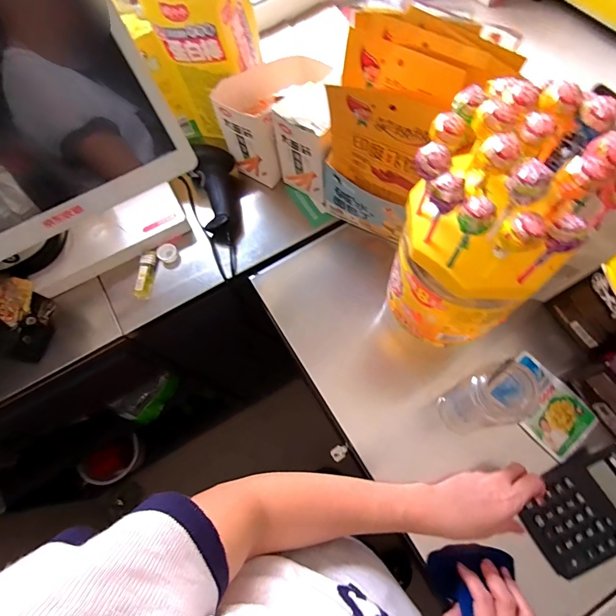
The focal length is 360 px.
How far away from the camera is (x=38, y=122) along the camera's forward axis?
78.0cm

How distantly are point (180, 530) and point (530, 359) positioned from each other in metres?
0.47

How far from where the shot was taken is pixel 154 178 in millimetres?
492

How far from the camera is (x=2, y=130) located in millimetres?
1198

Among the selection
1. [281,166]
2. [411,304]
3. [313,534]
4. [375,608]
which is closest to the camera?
[375,608]

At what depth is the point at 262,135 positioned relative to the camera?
1.776 feet

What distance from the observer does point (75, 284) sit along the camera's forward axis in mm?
571

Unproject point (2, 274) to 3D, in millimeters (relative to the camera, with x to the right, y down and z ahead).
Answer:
(-424, -43, 531)

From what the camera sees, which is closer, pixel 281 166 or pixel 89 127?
pixel 281 166

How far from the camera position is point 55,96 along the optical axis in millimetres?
766

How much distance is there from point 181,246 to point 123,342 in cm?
17.1

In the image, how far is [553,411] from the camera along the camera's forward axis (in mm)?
451

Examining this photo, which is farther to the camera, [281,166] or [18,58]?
[18,58]

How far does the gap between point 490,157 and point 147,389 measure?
0.85m

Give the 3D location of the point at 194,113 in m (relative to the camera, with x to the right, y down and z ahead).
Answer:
(-0.183, -0.316, 0.627)

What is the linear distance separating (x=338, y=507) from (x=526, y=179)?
313 mm

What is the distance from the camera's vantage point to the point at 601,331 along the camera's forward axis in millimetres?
450

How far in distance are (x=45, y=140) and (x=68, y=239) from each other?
39.1 cm

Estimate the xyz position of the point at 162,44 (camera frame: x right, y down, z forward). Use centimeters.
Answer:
(-19.8, -36.1, 53.6)

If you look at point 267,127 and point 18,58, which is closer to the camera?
point 267,127

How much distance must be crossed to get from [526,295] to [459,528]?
0.816 feet

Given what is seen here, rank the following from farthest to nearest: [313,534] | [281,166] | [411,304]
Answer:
[281,166]
[411,304]
[313,534]

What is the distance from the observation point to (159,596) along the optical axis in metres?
0.18
